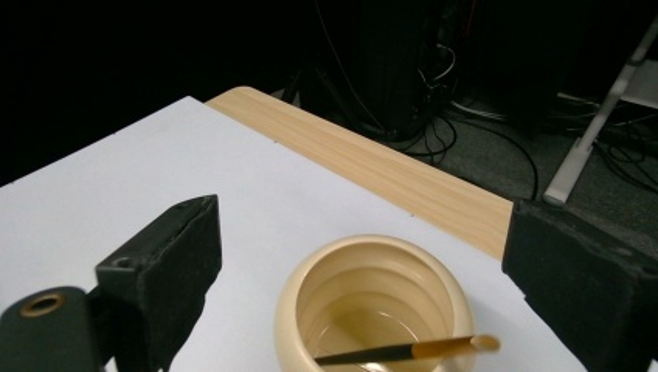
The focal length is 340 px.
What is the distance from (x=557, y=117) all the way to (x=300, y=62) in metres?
1.206

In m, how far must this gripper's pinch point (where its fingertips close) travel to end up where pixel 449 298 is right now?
0.094

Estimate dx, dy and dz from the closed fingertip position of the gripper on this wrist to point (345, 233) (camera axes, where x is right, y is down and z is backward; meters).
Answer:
(0.007, 0.039, -0.211)

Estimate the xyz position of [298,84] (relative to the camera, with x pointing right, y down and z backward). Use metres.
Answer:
(-0.124, -0.423, -1.406)

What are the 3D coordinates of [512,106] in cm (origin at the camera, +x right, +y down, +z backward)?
(78.4, -33.9, -142.7)

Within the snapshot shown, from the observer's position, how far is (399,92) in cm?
137.6

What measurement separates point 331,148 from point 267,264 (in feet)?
0.657

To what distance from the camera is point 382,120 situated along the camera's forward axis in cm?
151.2

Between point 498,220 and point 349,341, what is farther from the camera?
point 498,220

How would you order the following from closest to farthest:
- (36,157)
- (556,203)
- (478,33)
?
(36,157), (556,203), (478,33)

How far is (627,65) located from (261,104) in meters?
1.299

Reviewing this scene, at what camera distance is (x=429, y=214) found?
1.187 ft

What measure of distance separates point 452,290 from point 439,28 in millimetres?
1569

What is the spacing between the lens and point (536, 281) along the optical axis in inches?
3.21

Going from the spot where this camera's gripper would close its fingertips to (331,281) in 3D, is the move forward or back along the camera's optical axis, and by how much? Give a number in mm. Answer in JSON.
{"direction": "forward", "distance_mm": 102}

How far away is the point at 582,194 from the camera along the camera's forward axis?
1.289 m

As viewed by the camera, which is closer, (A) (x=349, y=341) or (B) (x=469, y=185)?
(A) (x=349, y=341)

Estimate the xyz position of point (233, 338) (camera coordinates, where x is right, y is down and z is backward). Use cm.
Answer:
(-7.3, 11.8, -25.9)

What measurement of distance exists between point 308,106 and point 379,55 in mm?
375

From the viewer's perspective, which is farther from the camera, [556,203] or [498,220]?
[556,203]

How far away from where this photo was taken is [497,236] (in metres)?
0.333

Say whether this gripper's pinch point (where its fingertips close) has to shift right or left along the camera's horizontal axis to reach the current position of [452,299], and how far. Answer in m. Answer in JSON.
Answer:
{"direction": "right", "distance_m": 0.054}

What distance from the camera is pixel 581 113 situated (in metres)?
1.578

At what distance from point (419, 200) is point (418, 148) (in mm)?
1240

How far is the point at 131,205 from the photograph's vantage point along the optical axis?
1.214ft

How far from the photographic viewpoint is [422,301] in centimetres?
20.6

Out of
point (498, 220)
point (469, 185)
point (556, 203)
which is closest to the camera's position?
point (498, 220)
